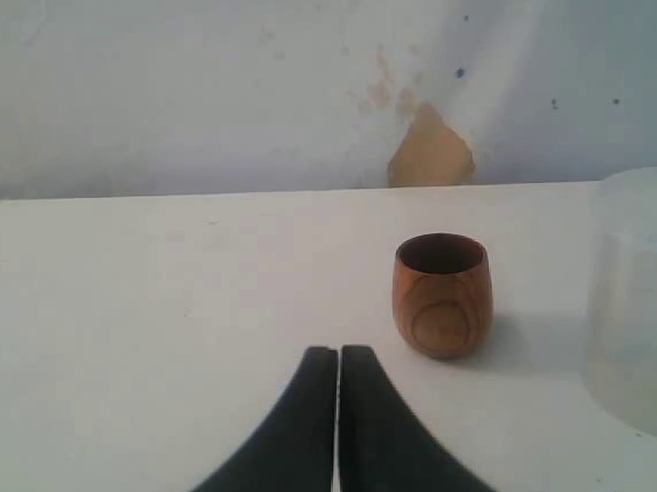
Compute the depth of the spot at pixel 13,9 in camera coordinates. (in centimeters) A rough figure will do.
73 centimetres
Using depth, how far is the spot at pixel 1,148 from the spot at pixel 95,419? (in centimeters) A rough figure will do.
60 centimetres
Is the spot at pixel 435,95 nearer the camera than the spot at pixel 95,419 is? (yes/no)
no
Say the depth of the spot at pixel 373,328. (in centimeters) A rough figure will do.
47 centimetres
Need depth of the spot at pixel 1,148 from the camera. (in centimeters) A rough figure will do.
83 centimetres
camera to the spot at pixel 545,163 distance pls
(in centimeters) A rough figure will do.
73 centimetres
